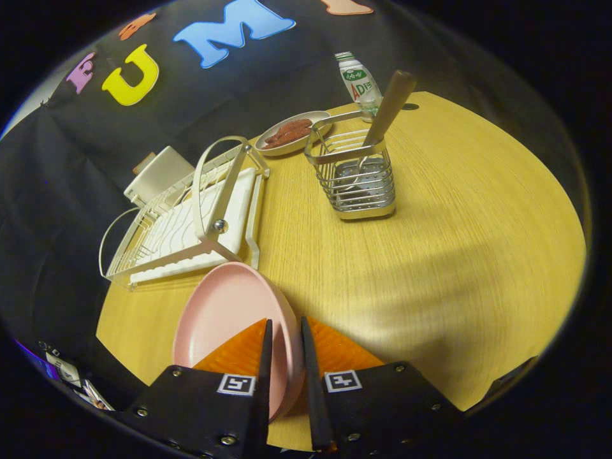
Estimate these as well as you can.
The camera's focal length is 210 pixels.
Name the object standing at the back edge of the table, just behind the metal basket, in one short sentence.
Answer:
It is a white bottle with a green cap and label.
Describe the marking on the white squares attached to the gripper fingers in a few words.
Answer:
black-and-white square tag pattern
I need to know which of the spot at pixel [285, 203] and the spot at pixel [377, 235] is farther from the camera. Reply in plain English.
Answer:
Between the spot at pixel [285, 203] and the spot at pixel [377, 235], the one lying at greater depth is the spot at pixel [285, 203].
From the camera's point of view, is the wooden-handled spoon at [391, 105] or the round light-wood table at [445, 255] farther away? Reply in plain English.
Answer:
Checking the round light-wood table at [445, 255] against the wooden-handled spoon at [391, 105], the farther from the camera turns out to be the round light-wood table.
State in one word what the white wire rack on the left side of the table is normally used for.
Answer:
Drying
